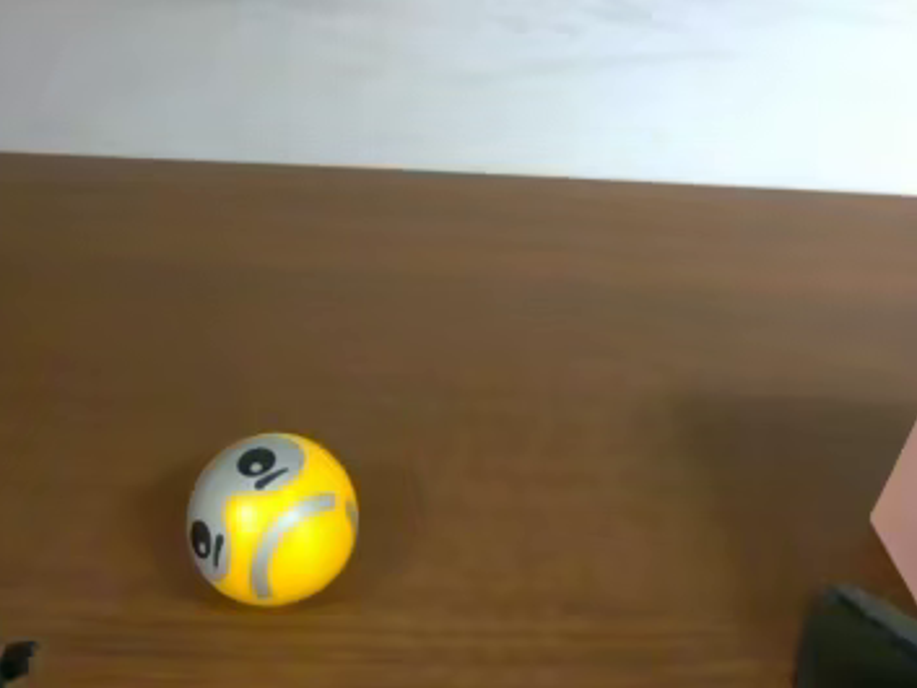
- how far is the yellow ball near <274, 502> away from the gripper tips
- 17.9 cm
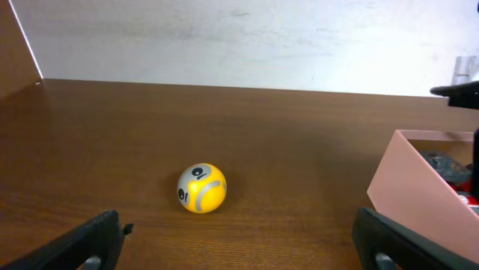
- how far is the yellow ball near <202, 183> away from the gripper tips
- 18.5 cm
